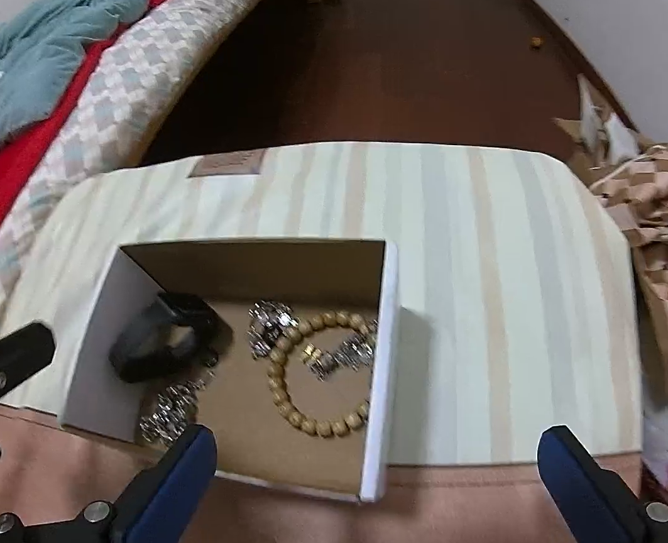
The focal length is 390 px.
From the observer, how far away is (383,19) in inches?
58.78

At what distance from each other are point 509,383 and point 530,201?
14.3cm

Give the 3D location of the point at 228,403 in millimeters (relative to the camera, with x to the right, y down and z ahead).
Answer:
(-70, 83, 234)

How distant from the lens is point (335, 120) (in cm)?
109.6

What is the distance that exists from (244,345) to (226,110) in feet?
3.96

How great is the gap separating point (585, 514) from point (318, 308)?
0.20 m

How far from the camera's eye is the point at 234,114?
3.983 feet

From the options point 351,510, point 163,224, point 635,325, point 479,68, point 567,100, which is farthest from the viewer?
point 479,68

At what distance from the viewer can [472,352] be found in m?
0.22

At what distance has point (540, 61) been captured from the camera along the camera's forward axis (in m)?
1.16

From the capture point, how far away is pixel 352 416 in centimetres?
20.7

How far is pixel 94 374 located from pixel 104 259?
16.1 cm

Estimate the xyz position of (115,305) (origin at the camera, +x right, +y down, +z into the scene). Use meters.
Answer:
(-0.144, 0.018, 0.224)

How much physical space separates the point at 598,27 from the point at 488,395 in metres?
1.39

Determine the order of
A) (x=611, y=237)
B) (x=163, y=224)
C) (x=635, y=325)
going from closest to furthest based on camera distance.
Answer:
(x=635, y=325) → (x=611, y=237) → (x=163, y=224)

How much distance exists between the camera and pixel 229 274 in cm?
24.0

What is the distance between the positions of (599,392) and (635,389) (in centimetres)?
3.0

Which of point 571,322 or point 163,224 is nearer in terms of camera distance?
point 571,322

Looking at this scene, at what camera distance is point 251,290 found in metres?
0.25

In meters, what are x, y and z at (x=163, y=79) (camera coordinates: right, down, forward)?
(-0.303, -0.340, 0.571)

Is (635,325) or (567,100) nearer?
(635,325)

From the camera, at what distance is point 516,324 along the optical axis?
22.5cm
